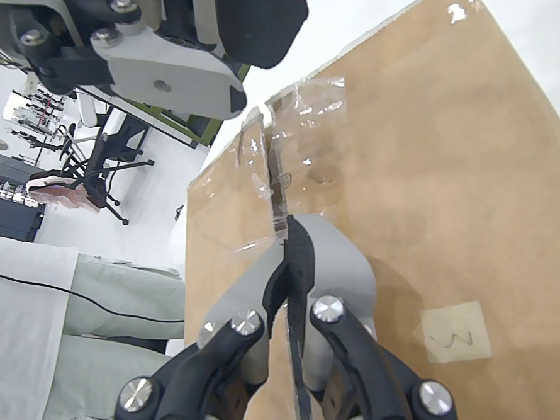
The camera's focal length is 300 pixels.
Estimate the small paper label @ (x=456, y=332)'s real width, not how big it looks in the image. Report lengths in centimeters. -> 2.1
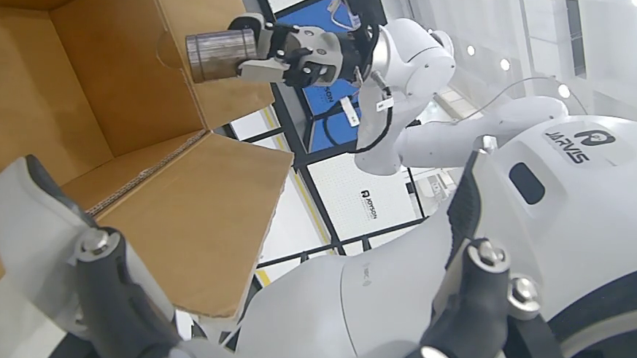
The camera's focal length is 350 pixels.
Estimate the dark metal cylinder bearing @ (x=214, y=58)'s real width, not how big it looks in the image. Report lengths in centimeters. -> 4.9
